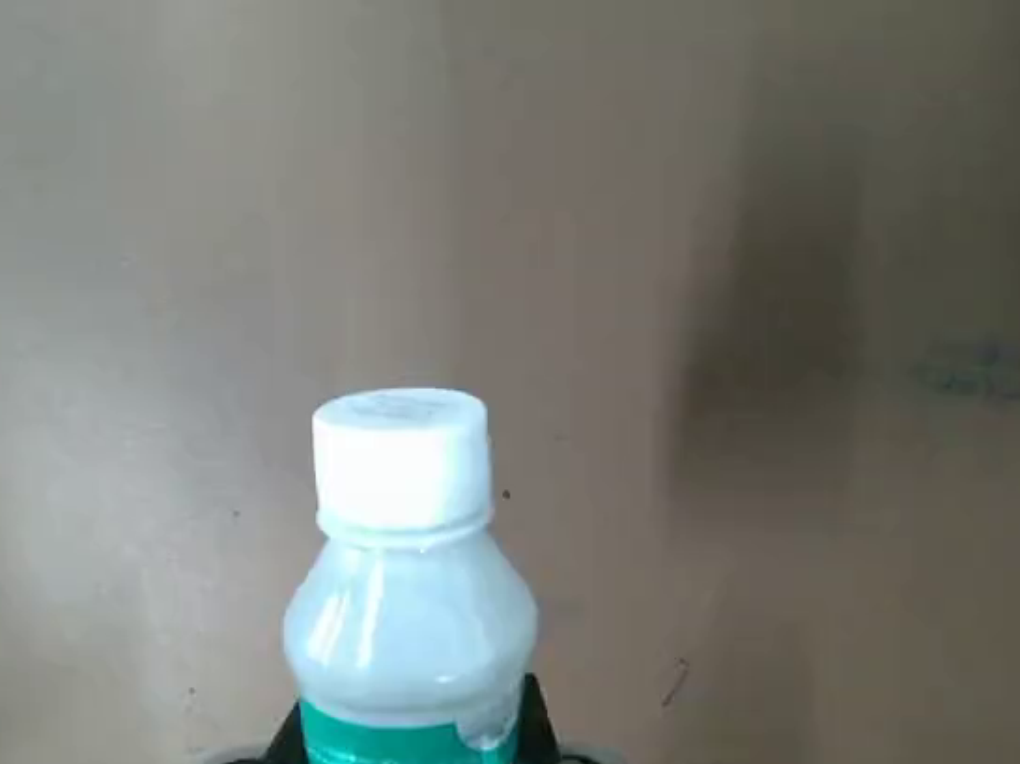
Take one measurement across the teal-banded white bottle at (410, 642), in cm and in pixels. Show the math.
Actual size ≈ 4.1 cm
Endpoints: (284, 642), (533, 642)
Apparent size = 533 - 284 = 249 px
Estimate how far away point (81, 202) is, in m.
0.26
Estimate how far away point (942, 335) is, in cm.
23.6
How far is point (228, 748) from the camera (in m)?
0.30
